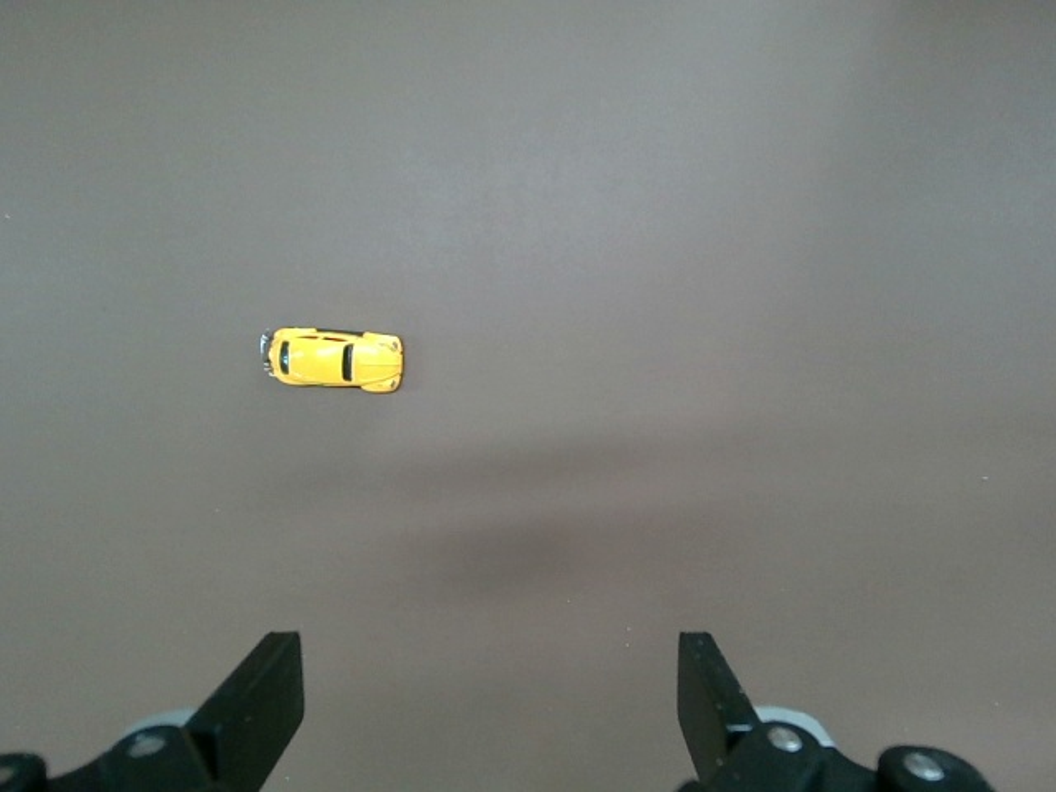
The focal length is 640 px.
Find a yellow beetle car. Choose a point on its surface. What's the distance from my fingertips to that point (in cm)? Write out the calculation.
Where the fingertips would meet: at (493, 644), depth ~ 16.4 cm
Yellow beetle car: at (302, 355), depth ~ 50.3 cm
Ahead = object depth - fingertip depth = 50.3 - 16.4 = 33.9 cm
Right of the fingertips ~ -17.1 cm
Down from the fingertips ~ -10.0 cm
Total distance = sqrt(ahead**2 + right**2 + down**2) = sqrt(33.9**2 + (-17.1)**2 + (-10.0)**2) = 39.3 cm
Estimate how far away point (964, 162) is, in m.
0.516
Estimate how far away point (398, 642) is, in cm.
57.3
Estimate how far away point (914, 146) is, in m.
0.513
